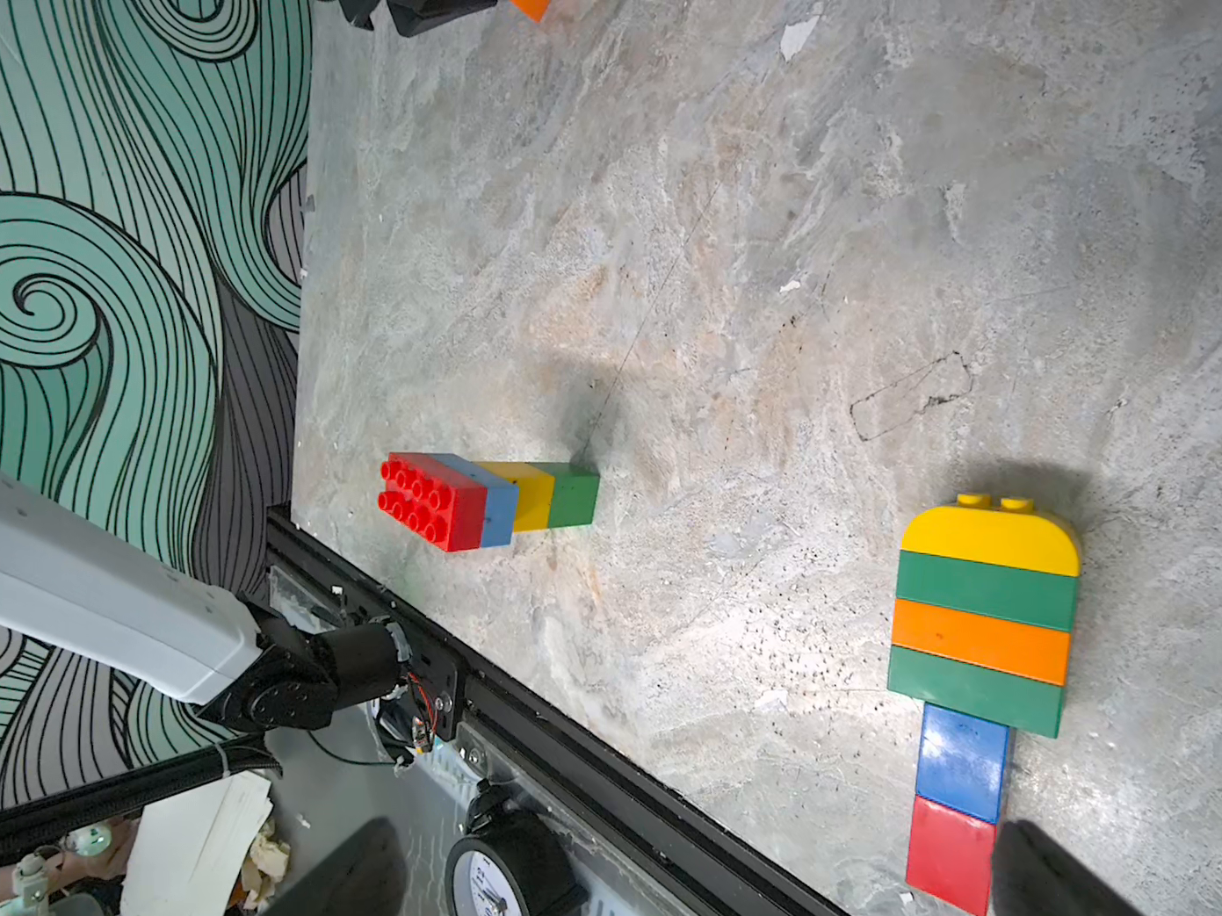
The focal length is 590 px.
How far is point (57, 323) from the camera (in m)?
0.54
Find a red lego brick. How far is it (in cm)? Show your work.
Pixel: (951, 843)
Edge pixels: (945, 900), (956, 811)
Size in pixels = √((956 − 945)² + (900 − 811)²) = 90 px
Real size ≈ 3.7 cm
Depth = focal length × real size / size in pixels = 590 × 3.7 / 90 = 24.3 cm
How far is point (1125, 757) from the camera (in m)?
0.23
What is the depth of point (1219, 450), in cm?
21.3
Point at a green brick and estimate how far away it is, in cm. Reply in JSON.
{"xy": [1010, 700], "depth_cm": 22.8}
